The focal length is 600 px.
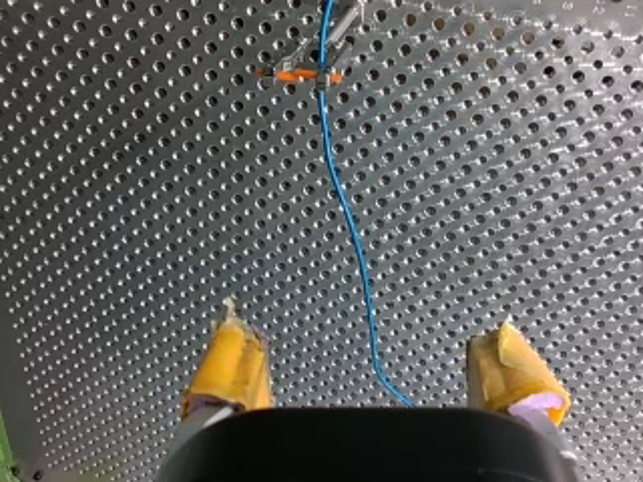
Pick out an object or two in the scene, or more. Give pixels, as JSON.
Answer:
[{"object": "small orange-marked fitting", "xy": [306, 71]}, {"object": "blue cable", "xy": [348, 215]}]

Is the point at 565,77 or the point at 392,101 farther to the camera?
the point at 392,101

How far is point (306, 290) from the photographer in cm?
54.7

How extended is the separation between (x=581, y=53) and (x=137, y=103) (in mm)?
329

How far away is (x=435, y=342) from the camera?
54.9cm

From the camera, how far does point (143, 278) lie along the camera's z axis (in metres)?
0.57

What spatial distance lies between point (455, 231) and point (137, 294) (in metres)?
0.30

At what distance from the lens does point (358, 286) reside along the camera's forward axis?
53.3 cm

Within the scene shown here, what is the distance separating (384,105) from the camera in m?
0.45

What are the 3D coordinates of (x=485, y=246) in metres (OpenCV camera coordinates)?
(0.134, 0.004, 0.489)

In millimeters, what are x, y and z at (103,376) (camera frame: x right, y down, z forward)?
(-230, 144, 655)

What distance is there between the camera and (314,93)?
0.46m

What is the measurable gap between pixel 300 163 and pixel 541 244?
20.4cm

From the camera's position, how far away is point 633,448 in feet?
1.87

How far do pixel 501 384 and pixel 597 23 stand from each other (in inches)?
14.11

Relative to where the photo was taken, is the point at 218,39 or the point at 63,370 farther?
the point at 63,370

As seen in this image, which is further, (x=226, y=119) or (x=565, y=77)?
(x=226, y=119)

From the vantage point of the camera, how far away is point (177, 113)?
48.3 cm
